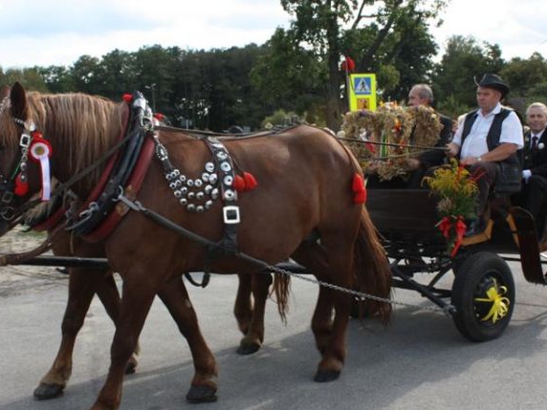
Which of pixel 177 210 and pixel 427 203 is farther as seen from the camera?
pixel 427 203

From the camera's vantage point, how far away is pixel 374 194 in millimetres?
5378

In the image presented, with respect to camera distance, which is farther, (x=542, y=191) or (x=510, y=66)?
(x=510, y=66)

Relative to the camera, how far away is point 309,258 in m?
4.72

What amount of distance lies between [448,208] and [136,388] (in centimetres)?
251

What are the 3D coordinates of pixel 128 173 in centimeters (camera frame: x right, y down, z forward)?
(-76, -17, 346)

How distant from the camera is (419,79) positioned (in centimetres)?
6070

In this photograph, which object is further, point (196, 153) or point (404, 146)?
point (404, 146)

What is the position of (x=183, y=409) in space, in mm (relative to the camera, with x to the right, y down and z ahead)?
(-542, 1229, 3946)

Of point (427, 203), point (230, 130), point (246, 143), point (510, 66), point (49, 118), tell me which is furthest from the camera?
point (510, 66)

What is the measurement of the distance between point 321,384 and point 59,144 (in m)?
2.22

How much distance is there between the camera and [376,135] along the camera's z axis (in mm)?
5407

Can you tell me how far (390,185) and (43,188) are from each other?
10.5ft

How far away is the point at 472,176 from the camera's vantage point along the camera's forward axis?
4.85 m

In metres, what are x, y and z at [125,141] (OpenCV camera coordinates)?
(-0.79, -0.34, 3.53)

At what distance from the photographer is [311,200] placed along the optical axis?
417 centimetres

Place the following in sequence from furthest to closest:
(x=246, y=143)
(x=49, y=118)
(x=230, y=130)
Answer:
(x=230, y=130)
(x=246, y=143)
(x=49, y=118)

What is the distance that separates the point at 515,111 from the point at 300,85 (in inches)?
1247

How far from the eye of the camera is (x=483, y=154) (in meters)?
5.13

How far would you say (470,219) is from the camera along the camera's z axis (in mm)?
4844

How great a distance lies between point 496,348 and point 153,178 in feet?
9.46

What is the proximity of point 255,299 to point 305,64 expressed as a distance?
32.3m

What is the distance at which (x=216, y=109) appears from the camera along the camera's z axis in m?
75.0
